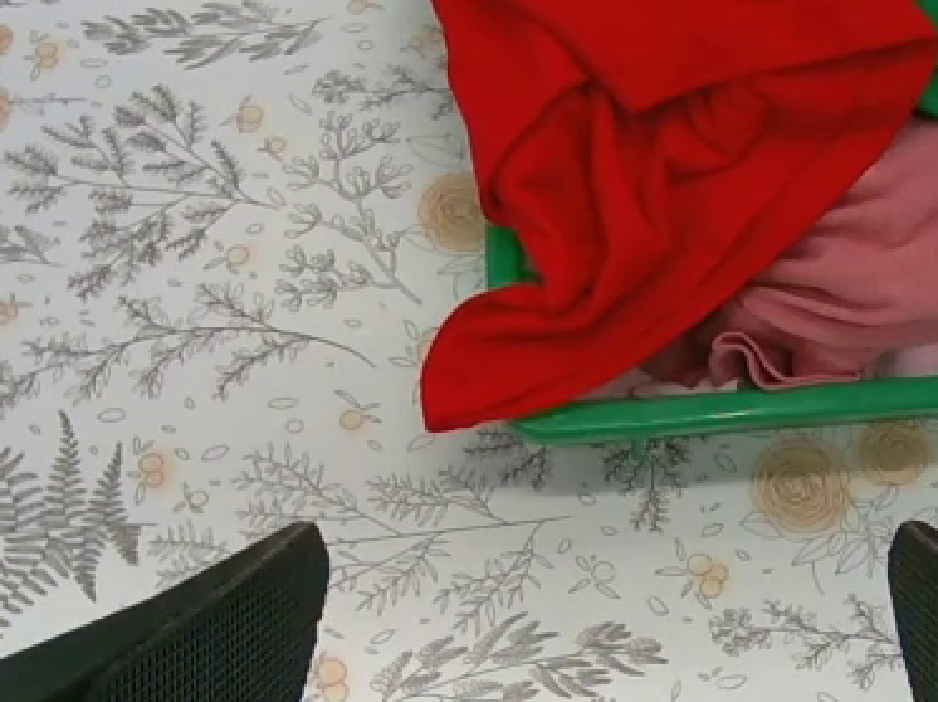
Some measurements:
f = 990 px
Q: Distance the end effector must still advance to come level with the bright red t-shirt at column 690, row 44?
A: 20.0 cm
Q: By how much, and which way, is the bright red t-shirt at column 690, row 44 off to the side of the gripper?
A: Right by 2.4 cm
